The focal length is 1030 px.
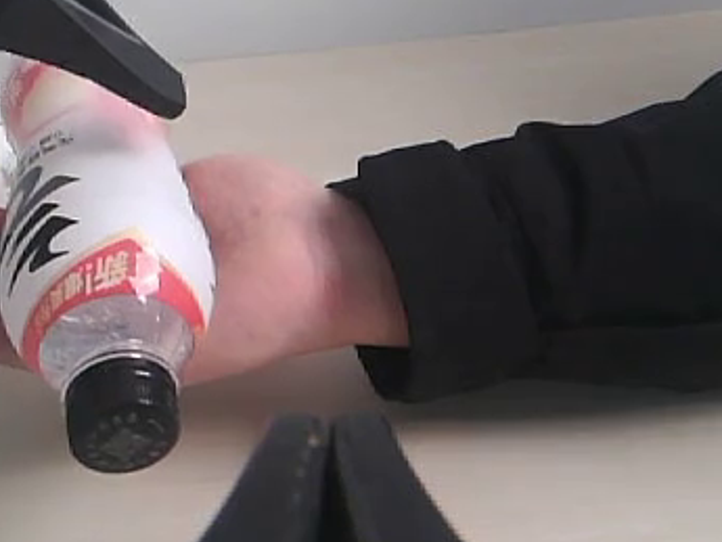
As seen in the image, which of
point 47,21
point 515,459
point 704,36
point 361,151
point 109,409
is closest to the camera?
point 109,409

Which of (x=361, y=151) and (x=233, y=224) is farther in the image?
(x=361, y=151)

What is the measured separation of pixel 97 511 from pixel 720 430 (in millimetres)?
218

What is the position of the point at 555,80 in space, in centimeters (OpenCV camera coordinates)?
(11.4, -11.2, 60.3)

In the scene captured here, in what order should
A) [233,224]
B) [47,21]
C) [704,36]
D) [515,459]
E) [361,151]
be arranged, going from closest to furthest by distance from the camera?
[47,21], [233,224], [515,459], [361,151], [704,36]

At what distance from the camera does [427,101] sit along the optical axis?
0.594 metres

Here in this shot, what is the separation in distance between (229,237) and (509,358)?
99 millimetres

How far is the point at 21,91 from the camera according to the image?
31.2cm

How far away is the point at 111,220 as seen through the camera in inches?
9.99

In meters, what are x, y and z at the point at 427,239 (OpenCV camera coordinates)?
(0.021, -0.010, 0.328)

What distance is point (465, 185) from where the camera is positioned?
0.334m

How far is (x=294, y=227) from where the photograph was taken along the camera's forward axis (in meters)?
0.325

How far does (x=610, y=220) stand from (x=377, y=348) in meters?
0.094

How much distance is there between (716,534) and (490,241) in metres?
0.116

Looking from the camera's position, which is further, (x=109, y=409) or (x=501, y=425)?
(x=501, y=425)

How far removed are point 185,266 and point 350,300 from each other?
3.31 inches

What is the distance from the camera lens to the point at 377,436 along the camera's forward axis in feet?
0.365

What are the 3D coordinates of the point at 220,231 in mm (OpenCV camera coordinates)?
(-44, -12, 319)

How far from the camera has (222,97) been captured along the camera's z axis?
2.013 ft

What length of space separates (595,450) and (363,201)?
0.397ft

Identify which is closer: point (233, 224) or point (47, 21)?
point (47, 21)

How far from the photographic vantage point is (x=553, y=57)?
2.067 ft

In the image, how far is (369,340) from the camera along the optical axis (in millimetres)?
342
